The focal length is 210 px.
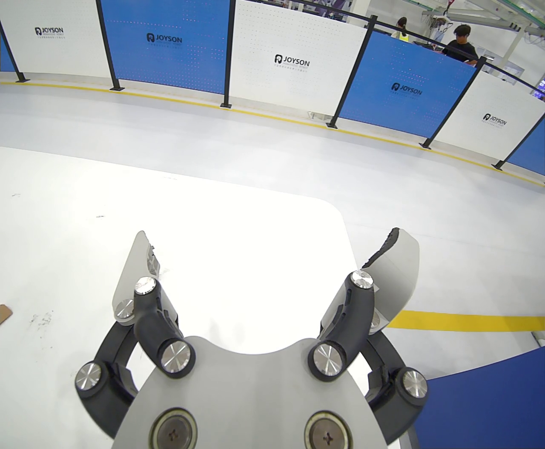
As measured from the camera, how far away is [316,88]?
2.280m

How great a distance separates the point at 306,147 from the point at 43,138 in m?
2.172

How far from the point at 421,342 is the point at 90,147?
2421 millimetres

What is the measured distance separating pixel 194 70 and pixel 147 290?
2763 millimetres

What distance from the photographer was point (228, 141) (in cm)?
186.1

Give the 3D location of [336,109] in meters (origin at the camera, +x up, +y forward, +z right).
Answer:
(1.357, 2.418, 0.927)

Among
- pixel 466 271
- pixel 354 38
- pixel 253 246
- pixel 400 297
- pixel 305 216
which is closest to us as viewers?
pixel 400 297

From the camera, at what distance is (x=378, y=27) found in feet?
6.353

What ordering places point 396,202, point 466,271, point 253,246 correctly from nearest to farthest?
point 253,246 < point 466,271 < point 396,202

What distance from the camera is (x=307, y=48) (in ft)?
6.662

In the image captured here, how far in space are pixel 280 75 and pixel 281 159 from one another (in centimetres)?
115.3

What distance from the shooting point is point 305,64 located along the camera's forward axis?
2127 mm

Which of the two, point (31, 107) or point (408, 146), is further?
point (408, 146)

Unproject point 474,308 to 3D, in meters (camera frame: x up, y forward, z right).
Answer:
(-0.509, 1.109, 1.280)

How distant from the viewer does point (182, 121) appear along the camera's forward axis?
200.0 centimetres

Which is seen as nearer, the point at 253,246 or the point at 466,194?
the point at 253,246

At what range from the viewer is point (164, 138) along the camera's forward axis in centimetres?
174.8

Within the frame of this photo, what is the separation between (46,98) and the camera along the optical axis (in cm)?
196.0

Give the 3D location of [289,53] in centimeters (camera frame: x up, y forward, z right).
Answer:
(176.2, 206.6, 32.1)

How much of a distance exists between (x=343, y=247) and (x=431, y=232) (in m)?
1.599

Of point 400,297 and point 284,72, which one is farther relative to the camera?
point 284,72

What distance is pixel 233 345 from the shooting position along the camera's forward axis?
237 mm

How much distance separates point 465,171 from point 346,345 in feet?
11.405
